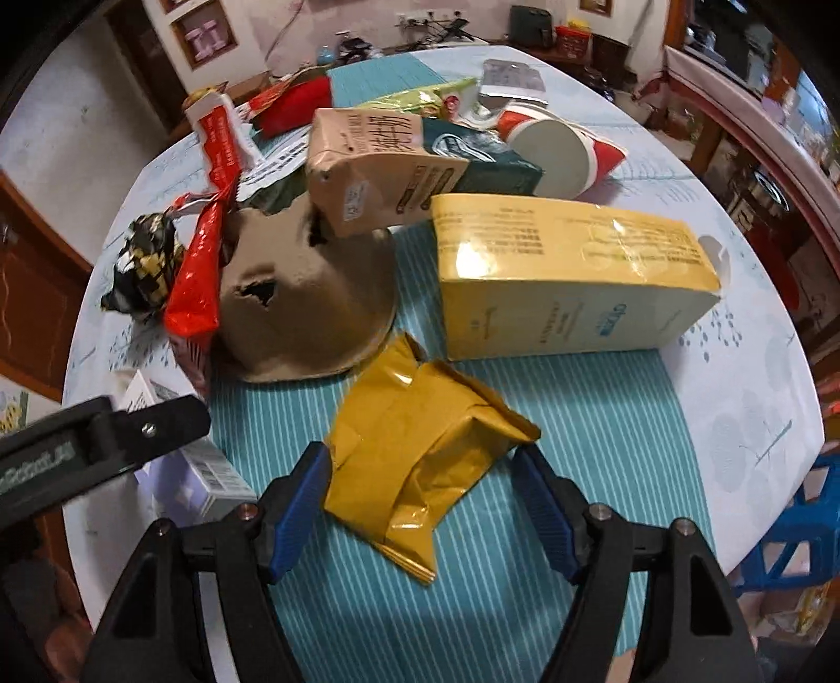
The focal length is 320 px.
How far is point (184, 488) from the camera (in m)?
0.093
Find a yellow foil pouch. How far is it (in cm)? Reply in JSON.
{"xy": [420, 452], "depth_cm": 10.1}
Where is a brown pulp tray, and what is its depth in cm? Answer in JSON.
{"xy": [305, 295], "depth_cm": 11.6}
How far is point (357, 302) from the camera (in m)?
0.129
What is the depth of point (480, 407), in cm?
10.5
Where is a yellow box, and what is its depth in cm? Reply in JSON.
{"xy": [573, 284], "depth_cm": 9.3}
